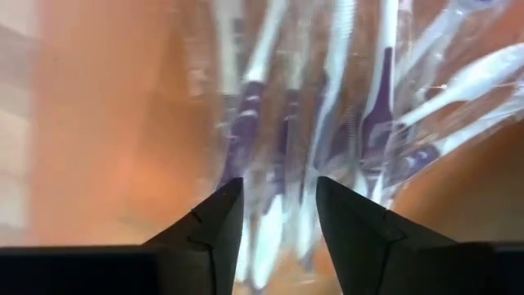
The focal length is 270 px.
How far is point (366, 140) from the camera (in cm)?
12.6
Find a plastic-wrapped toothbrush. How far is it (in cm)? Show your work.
Position in the image: (377, 119)
Edges: (368, 96), (393, 100)
Apparent span = sqrt((393 - 368)^2 + (100 - 96)^2) = 25 px
True span: about 1.1 cm
Depth = focal length * true span / apparent span = 270 * 1.1 / 25 = 11.9 cm
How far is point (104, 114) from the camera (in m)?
0.14
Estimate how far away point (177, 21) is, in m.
0.11
